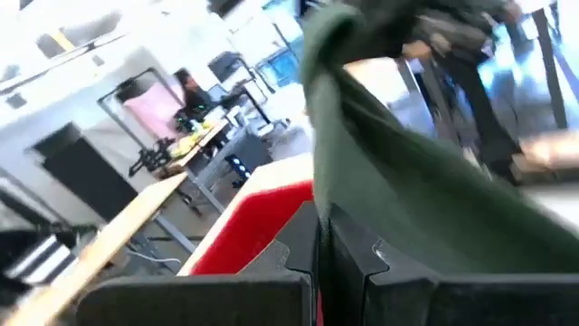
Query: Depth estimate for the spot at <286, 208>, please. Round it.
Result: Around 0.93 m.
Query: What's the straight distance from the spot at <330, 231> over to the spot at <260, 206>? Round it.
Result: Around 0.89 m.
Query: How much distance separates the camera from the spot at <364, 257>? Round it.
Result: Around 0.07 m.
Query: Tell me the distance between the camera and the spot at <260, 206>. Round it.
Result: Around 0.96 m.
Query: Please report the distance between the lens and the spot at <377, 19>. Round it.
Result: Around 0.23 m.
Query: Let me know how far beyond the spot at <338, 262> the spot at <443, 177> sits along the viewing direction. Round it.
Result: Around 0.05 m.
